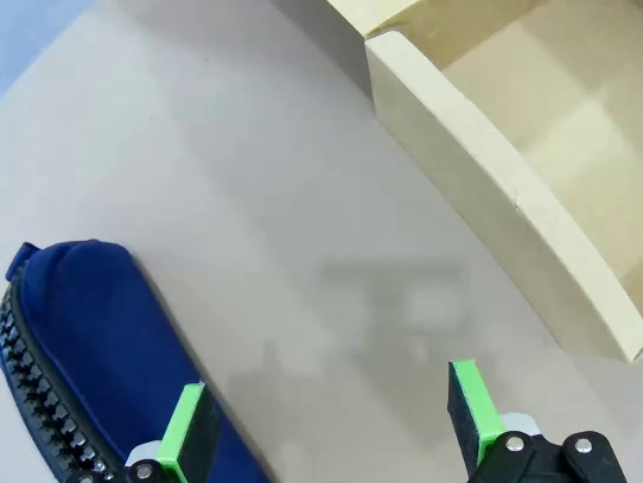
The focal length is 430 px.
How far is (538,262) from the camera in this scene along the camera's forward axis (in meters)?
0.181

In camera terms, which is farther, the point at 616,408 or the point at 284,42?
the point at 284,42

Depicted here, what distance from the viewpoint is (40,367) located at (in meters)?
0.172

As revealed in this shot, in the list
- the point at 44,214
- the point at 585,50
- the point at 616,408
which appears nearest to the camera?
the point at 616,408

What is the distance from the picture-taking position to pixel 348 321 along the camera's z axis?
0.821 ft

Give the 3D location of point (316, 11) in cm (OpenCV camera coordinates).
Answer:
(-0.4, -16.9, 28.6)

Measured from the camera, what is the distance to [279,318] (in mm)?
257

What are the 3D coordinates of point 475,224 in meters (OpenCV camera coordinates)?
(0.087, -0.010, 0.233)

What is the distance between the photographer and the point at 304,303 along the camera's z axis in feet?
0.840

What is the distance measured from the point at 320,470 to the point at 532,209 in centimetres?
19.3

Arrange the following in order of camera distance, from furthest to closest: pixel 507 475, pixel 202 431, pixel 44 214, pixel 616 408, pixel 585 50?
pixel 44 214, pixel 585 50, pixel 616 408, pixel 202 431, pixel 507 475

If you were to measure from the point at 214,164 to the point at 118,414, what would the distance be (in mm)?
169

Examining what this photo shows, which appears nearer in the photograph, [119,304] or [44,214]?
[119,304]

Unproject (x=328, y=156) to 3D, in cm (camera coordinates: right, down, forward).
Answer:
(0.4, -5.4, 26.7)

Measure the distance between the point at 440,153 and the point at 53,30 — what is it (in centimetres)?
39.1

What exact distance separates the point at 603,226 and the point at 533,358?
0.312 ft

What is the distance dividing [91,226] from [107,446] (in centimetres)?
17.7

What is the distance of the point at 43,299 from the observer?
192mm

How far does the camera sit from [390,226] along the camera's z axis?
0.255 m

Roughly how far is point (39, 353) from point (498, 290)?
25.4cm

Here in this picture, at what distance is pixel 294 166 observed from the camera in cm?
27.0

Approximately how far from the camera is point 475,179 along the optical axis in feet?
0.606

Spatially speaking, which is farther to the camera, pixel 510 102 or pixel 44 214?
pixel 44 214
